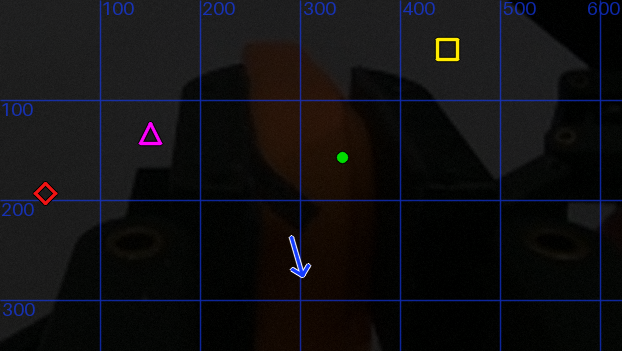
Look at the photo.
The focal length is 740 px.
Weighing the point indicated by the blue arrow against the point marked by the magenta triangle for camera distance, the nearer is the point indicated by the blue arrow.
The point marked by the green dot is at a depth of 10 cm.
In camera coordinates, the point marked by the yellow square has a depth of 43 cm.
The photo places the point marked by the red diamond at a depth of 27 cm.
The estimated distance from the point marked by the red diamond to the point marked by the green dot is 20 cm.
